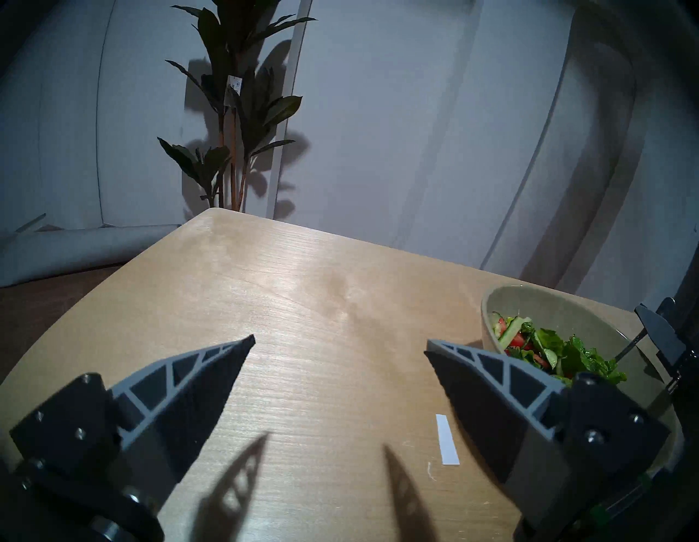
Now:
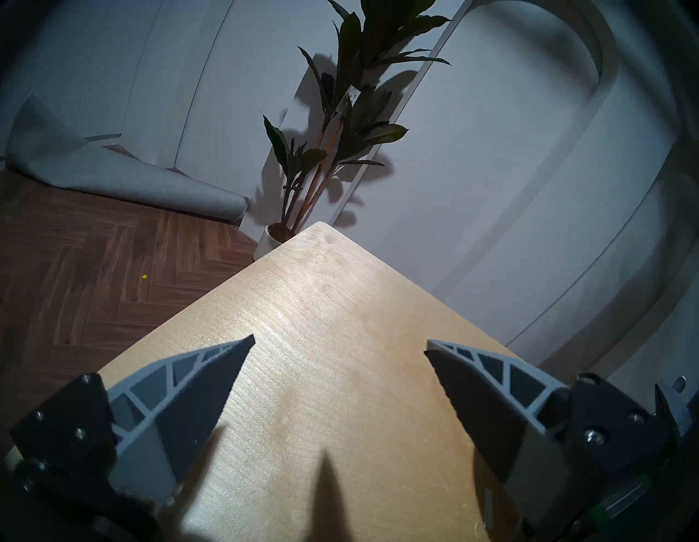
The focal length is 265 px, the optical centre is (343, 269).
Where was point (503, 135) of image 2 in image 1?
[399, 70]
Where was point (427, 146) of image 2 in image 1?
[331, 107]
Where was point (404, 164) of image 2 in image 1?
[316, 131]
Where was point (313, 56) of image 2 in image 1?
[186, 64]
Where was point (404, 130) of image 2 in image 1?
[299, 99]
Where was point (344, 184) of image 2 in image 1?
[265, 173]
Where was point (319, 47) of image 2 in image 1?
[190, 53]
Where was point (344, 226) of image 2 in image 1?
[284, 215]
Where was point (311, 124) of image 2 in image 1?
[209, 128]
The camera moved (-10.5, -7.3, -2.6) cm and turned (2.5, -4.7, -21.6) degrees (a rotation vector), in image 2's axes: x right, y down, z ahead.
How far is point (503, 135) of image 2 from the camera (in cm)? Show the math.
Same point in image 1: (399, 70)
Lens distortion: too large to triangulate
Estimated depth ~ 127.9 cm
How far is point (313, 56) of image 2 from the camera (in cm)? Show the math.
Same point in image 1: (186, 64)
Lens distortion: too large to triangulate
Estimated depth ~ 123.2 cm
